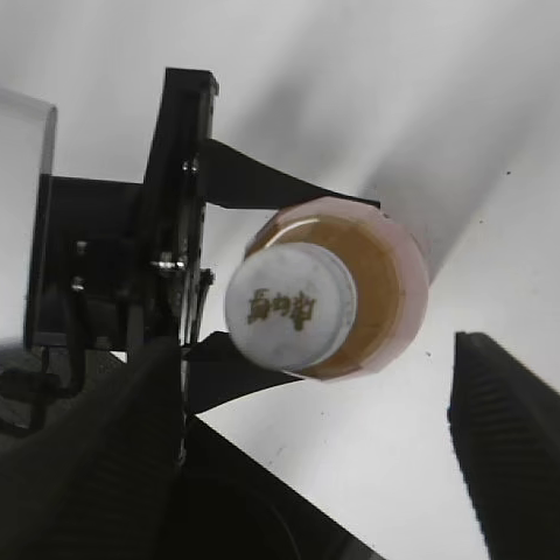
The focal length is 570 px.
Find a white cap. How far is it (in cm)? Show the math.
Pixel: (291, 298)
Endpoints: (225, 307), (356, 307)
Apparent size = 356 - 225 = 131 px
Physical size ~ 3.3 cm
Depth = focal length * physical size / apparent size = 570 * 3.3 / 131 = 14.4 cm
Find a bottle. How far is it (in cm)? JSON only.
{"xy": [327, 294], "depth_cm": 13.4}
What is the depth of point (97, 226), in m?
0.21
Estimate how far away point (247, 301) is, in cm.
13.5
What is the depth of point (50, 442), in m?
0.08
